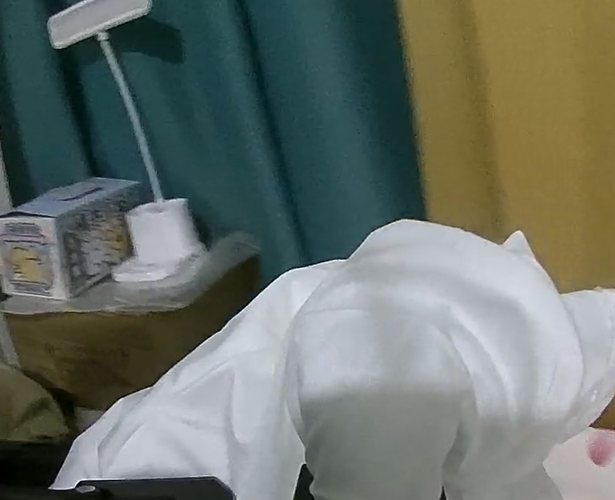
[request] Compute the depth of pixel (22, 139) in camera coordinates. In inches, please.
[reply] 25.4 inches
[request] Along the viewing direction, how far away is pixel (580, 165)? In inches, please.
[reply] 13.2 inches
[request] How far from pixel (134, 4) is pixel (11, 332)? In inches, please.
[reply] 16.0 inches
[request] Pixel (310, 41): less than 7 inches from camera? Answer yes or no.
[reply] no
